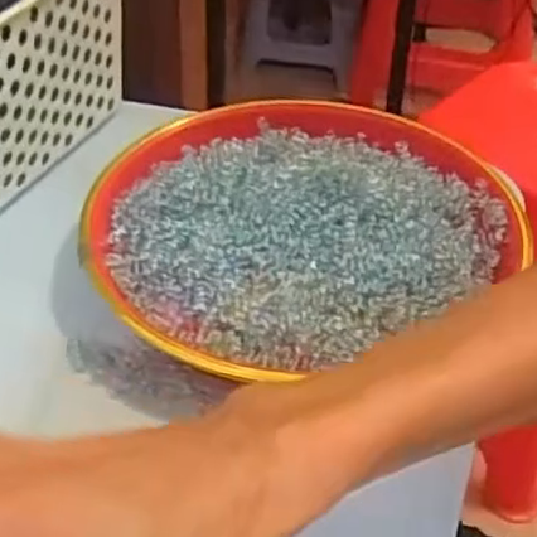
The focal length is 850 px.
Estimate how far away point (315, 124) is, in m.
0.408
